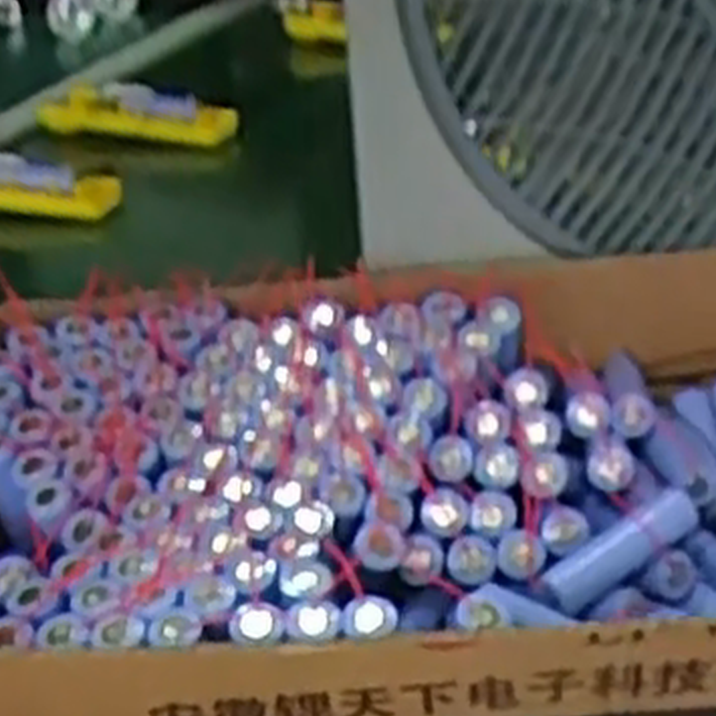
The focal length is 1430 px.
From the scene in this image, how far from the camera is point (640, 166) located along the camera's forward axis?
25.09 inches

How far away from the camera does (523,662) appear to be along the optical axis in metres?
0.46

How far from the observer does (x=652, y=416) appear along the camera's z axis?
0.58 meters

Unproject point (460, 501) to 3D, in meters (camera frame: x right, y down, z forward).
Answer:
(0.039, 0.054, 0.536)

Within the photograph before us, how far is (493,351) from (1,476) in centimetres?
19.8

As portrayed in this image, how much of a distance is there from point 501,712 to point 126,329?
0.753 ft

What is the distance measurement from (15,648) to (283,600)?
0.287 ft

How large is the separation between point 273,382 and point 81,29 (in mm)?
976

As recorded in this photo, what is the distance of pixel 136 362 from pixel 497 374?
0.475 ft

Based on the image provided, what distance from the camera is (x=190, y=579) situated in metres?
0.48

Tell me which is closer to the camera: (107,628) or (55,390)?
(107,628)

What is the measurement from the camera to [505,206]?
63.1 cm

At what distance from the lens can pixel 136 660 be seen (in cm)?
45.0

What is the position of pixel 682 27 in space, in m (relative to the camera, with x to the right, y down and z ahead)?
(0.130, -0.132, 0.586)

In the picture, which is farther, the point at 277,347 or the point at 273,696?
the point at 277,347

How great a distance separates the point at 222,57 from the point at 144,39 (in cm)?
9.3

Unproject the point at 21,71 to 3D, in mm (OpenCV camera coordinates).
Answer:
(-360, -305, 1569)

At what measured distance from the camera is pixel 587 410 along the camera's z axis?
57.9 centimetres

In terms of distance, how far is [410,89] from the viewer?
1.995 feet

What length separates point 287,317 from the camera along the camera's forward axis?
597 mm
